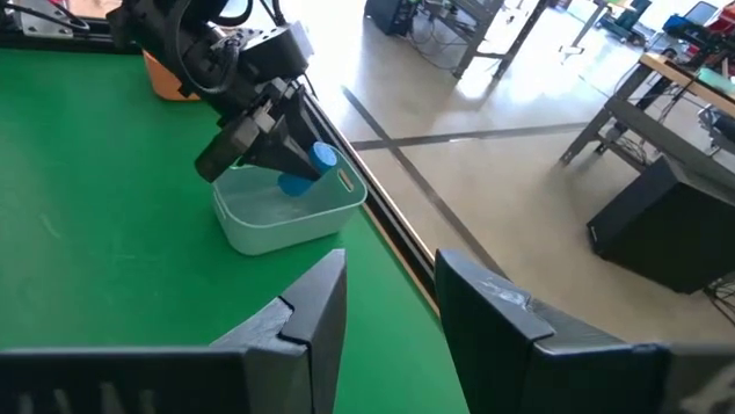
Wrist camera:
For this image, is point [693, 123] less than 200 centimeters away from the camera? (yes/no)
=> no
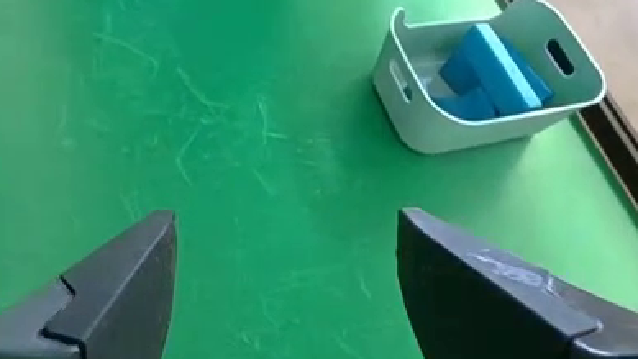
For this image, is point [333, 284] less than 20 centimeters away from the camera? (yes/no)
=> no
